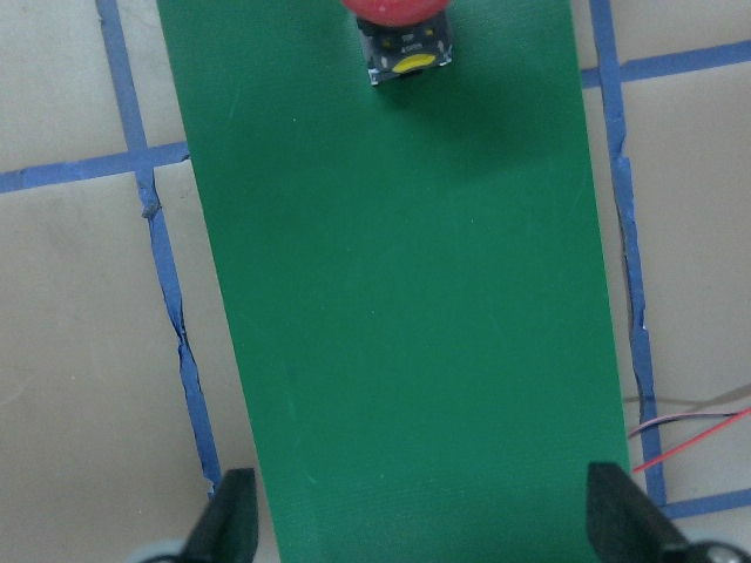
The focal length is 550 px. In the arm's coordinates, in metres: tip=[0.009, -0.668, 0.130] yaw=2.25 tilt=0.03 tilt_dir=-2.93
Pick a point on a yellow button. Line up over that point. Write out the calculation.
Yellow button: at (415, 61)
Going straight down, the gripper lands at: (405, 410)
Error right in the image ≈ 0.004 m
Error up in the image ≈ 0.131 m
Image right, in the arm's axes = (cos(yaw), sin(yaw)) = (cos(2.25), sin(2.25)) = (-0.628, 0.778)
Image up, in the arm's axes = (-sin(yaw), cos(yaw)) = (-0.778, -0.628)
Move = error right · image right + error up · image up = 0.004 · (-0.628, 0.778) + 0.131 · (-0.778, -0.628) = (-0.104, -0.079) m
Goal = tip + move = (0.009, -0.668) + (-0.104, -0.079) = (-0.095, -0.747) m
Distance to move = √((-0.104)² + (-0.079)²) = 0.131 m
Lined up before the move (within 0.02 m)? 0.131 ≥ 0.02, so no
